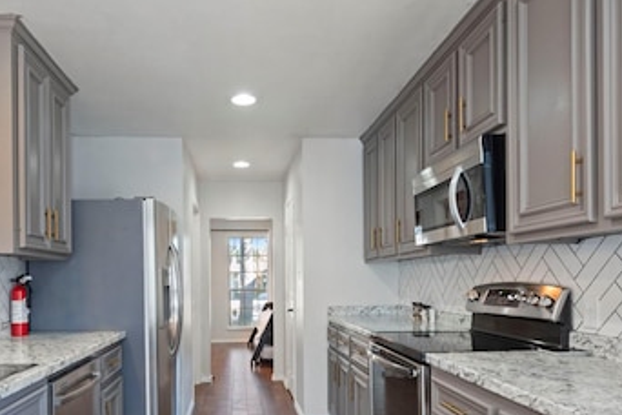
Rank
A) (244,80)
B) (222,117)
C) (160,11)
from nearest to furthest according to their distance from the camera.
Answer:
(160,11) < (244,80) < (222,117)

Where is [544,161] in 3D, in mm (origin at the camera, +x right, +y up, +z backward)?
(812, 149, -1865)

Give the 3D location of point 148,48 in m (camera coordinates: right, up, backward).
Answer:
(-0.87, 0.82, -2.68)

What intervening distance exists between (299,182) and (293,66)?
5.78 ft

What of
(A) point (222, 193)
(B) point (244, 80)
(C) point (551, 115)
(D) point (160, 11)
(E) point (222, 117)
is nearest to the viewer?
(C) point (551, 115)

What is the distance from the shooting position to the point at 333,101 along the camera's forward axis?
11.7ft

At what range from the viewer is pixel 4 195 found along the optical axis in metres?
2.23

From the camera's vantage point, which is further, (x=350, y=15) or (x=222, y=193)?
(x=222, y=193)

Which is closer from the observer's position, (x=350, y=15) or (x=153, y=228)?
(x=350, y=15)

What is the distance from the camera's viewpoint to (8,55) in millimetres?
2336

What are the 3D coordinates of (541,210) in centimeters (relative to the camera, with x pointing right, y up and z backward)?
(81, -2, -187)

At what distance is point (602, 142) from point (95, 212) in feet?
9.02

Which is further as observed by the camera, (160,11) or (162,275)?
(162,275)

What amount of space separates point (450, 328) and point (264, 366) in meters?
4.39

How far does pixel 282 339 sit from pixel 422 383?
426cm

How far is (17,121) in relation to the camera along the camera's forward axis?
236 centimetres

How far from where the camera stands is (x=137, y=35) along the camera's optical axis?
8.33 ft

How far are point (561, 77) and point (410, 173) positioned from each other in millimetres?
1533

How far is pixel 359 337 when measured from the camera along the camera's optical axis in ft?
10.4

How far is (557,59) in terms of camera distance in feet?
5.94

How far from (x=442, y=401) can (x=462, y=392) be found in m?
0.19

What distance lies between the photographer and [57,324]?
9.76 ft

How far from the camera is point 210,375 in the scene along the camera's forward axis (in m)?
6.05
